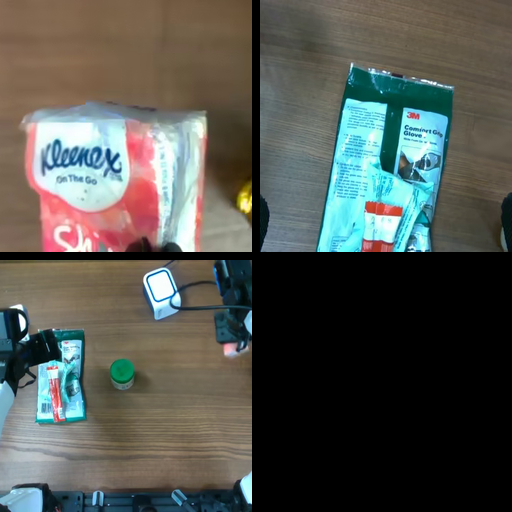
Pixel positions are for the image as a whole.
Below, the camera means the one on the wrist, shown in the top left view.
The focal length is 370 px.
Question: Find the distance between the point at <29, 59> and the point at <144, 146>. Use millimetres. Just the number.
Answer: 178

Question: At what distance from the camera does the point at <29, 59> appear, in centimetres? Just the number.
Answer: 25.7

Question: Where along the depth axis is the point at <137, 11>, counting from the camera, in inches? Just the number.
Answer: 10.5

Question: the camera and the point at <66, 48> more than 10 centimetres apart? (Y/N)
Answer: Y

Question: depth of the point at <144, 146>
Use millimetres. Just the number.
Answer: 103

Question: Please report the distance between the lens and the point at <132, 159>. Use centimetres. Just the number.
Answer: 10.5

